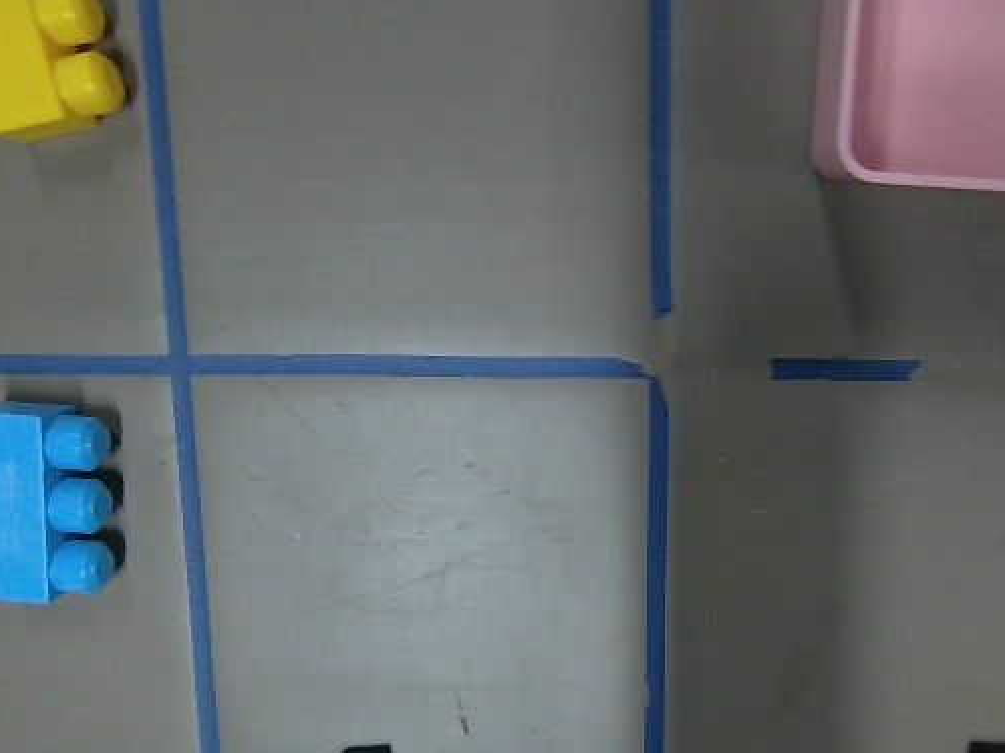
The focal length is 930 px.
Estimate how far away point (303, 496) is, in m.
0.484
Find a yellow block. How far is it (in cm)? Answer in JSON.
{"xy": [35, 85], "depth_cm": 41.9}
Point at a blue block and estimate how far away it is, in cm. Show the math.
Location: (31, 452)
Endpoints: (36, 406), (42, 603)
Span in the image = sqrt((42 - 36)^2 + (603 - 406)^2) = 197 px
Physical span ≈ 9.9 cm
Distance = focal length * physical span / span in the image = 930 * 9.9 / 197 = 46.7 cm
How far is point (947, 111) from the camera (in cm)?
44.3
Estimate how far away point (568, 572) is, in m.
0.490
